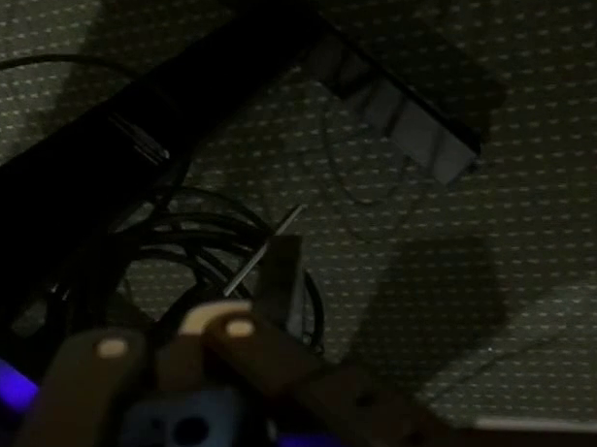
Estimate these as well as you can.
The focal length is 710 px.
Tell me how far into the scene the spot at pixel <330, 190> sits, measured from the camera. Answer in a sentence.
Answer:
Judging by eye, the spot at pixel <330, 190> is 44.1 inches from the camera.
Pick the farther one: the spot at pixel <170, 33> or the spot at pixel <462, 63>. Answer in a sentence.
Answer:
In terms of distance to the camera, between the spot at pixel <170, 33> and the spot at pixel <462, 63> the larger belongs to the spot at pixel <170, 33>.
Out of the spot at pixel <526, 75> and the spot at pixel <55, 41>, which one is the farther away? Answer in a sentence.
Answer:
In this photo, of the spot at pixel <526, 75> and the spot at pixel <55, 41>, the more distant one is the spot at pixel <55, 41>.
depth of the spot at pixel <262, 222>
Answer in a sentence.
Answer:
Along the camera's viewing axis, the spot at pixel <262, 222> is 46.8 inches out.
